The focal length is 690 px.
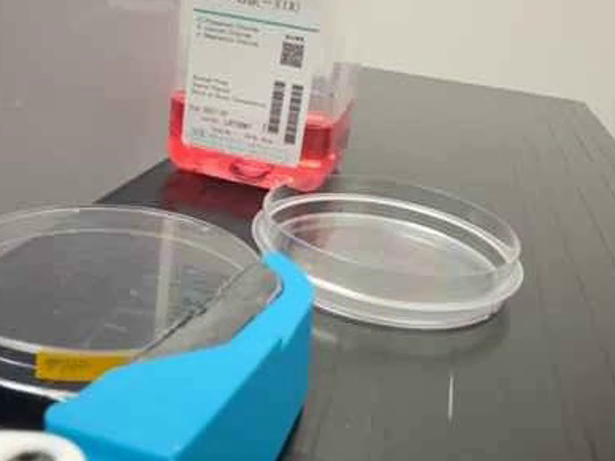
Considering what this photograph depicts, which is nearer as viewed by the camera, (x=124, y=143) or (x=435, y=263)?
(x=435, y=263)

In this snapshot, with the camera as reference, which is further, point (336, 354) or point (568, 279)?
point (568, 279)

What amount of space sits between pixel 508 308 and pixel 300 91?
121mm

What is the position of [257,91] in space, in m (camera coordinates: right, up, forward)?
(-0.021, 0.059, 0.290)

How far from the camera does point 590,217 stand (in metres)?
0.332

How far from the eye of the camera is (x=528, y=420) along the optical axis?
0.177m

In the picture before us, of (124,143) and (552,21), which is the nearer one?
(124,143)

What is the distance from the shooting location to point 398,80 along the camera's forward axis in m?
0.634

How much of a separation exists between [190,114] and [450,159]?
165 millimetres

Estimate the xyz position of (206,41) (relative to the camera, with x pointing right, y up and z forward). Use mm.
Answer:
(-42, 80, 287)

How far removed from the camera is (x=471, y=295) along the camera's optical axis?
215 mm

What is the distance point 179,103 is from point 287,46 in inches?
2.20

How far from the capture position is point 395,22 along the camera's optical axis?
1018 mm

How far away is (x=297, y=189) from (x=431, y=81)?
1.302ft

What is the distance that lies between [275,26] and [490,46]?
0.788 m

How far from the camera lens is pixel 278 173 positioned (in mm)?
301

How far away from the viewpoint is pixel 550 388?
0.191 meters

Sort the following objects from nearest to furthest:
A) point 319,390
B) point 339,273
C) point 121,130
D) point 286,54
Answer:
point 319,390 → point 339,273 → point 286,54 → point 121,130

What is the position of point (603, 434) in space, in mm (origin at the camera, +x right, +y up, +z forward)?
(73, -50, 176)

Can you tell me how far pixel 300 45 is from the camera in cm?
27.9

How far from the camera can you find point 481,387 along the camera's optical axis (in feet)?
0.614

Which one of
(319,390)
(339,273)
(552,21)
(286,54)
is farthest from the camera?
(552,21)

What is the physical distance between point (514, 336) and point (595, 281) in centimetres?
6.7
